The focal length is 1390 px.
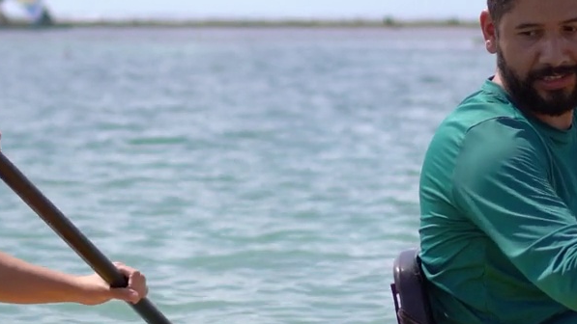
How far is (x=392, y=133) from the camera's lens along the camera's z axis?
697 inches

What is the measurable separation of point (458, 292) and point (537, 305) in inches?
7.2

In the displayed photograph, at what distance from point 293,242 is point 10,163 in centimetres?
536

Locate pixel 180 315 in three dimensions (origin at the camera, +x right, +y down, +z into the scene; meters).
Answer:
(-0.54, 0.78, 7.00)

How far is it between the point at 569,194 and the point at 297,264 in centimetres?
537

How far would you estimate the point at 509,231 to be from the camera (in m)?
2.95

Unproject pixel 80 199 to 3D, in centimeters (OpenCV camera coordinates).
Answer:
(-171, 31, 1143)

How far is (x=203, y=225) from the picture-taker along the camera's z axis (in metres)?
9.92

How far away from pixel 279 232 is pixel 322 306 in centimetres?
243

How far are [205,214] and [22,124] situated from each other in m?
9.05

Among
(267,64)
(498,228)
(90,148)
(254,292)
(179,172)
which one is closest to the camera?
(498,228)

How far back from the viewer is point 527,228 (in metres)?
2.93

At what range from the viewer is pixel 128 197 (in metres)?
11.4

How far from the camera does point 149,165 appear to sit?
13.7 m

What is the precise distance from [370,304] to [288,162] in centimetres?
700

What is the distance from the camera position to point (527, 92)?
312 centimetres

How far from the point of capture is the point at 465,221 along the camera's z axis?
3.14 meters

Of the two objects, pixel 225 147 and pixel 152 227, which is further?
pixel 225 147

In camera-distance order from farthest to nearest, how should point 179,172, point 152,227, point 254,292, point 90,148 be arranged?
point 90,148, point 179,172, point 152,227, point 254,292

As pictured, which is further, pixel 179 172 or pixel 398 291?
pixel 179 172

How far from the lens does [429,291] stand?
128 inches

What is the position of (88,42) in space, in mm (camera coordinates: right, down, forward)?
(-10241, -6109, 71265)

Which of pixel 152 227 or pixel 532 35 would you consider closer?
pixel 532 35
